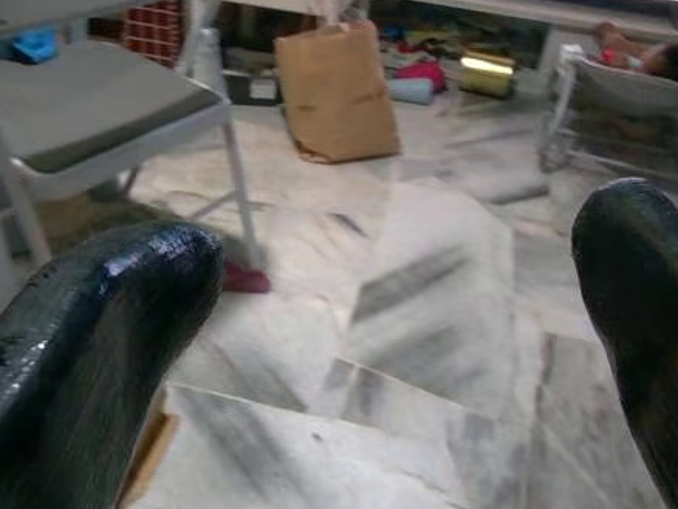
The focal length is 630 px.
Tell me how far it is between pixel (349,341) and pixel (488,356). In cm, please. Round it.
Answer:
25 centimetres
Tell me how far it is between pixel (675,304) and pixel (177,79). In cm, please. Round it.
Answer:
108 centimetres
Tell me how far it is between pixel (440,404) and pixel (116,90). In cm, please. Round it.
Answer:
74 centimetres
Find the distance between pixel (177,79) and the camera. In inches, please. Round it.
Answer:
42 inches
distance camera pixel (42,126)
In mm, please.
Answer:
893 millimetres
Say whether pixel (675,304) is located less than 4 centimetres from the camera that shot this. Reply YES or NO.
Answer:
NO
